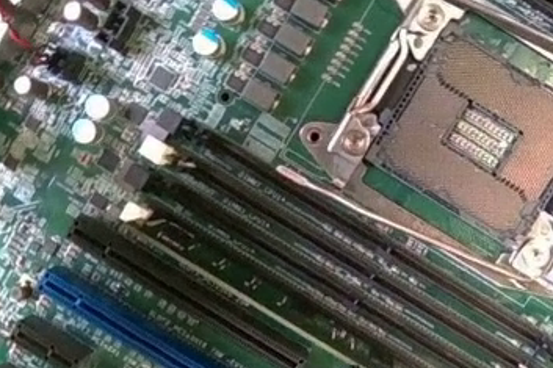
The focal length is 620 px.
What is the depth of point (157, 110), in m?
0.207
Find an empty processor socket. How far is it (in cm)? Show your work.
Location: (481, 137)
Opposite edges: (445, 203), (521, 71)
Size in pixels = √((521 - 445)² + (203 - 71)²) = 152 px
Real size ≈ 4.9 cm
Distance = focal length · real size / size in pixels = 620 · 4.9 / 152 = 20.0 cm
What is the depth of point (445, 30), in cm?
19.5
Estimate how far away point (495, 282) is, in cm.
20.6
